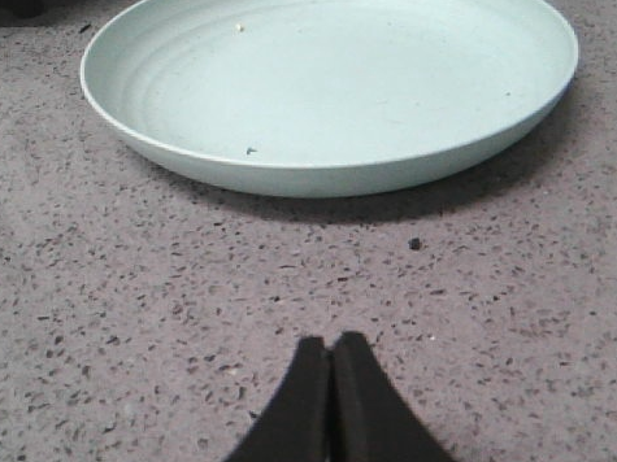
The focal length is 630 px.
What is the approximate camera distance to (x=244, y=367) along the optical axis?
0.169m

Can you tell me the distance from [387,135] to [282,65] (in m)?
0.079

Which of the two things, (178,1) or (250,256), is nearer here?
(250,256)

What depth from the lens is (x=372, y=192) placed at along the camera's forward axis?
0.670 feet

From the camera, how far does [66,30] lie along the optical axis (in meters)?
0.355

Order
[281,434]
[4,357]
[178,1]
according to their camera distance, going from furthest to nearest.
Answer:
1. [178,1]
2. [4,357]
3. [281,434]

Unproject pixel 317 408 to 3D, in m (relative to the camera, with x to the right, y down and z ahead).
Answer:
(0.001, 0.024, 0.087)

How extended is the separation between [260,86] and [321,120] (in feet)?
0.138

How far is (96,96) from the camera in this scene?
0.795ft

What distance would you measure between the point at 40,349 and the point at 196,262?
4.9cm

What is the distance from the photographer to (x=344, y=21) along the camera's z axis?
33.1cm

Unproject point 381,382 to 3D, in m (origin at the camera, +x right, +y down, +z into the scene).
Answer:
(0.011, 0.022, 0.094)

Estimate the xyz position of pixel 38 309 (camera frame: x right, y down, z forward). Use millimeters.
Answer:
(-78, 23, 191)

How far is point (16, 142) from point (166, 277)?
114 millimetres

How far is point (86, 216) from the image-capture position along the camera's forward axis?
0.734ft

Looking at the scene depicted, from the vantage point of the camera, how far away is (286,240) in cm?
20.7

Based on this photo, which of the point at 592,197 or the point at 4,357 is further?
the point at 592,197

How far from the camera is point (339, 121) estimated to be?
0.257 metres

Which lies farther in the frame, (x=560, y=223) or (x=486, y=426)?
(x=560, y=223)

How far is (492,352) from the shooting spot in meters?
0.166

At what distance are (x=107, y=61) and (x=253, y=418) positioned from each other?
18.0 cm

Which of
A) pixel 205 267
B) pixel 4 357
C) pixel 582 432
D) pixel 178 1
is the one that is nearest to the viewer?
pixel 582 432
